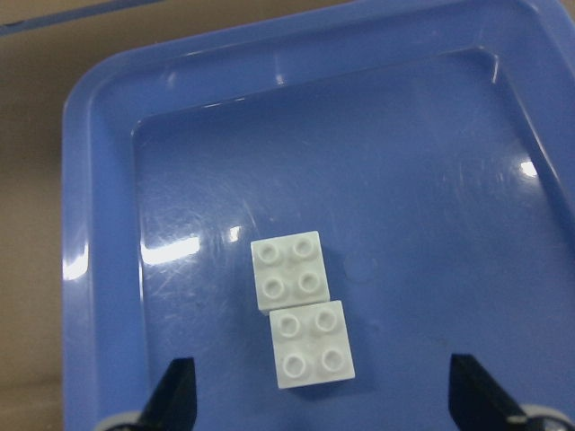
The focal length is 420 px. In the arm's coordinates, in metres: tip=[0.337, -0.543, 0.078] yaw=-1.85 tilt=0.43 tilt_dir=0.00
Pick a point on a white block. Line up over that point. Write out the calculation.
White block: at (312, 354)
Spot straight below the gripper: (327, 361)
Error right in the image ~ -0.007 m
Error up in the image ~ 0.003 m
Image right, in the arm's axes = (cos(yaw), sin(yaw)) = (cos(-1.85), sin(-1.85)) = (-0.276, -0.961)
Image up, in the arm's axes = (-sin(yaw), cos(yaw)) = (0.961, -0.276)
Move = error right * image right + error up * image up = -0.007 * (-0.276, -0.961) + 0.003 * (0.961, -0.276) = (0.005, 0.006) m
Target = tip + move = (0.337, -0.543) + (0.005, 0.006) = (0.342, -0.537) m
Distance to move = sqrt(0.005**2 + 0.006**2) = 0.008 m
Lined up to begin with (within 0.02 m)? 0.008 < 0.02, so yes
